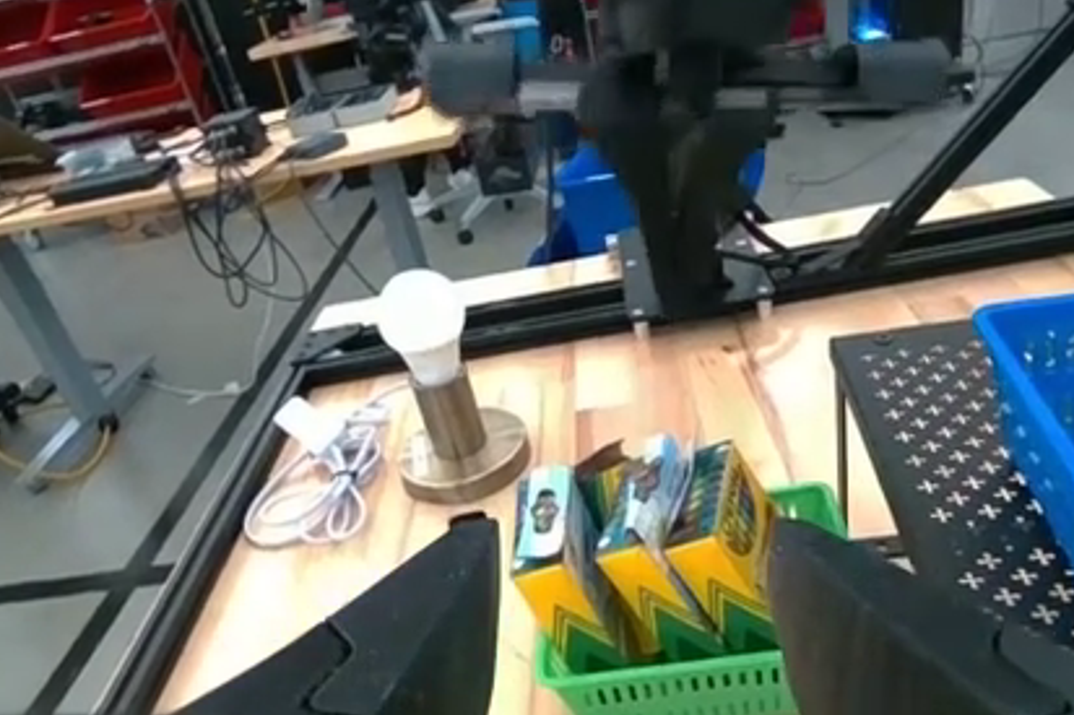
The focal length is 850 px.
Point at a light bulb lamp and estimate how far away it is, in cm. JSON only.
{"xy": [466, 451], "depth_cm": 60.6}
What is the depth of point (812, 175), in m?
3.25
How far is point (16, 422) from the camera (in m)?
2.90
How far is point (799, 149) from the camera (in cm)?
354.2
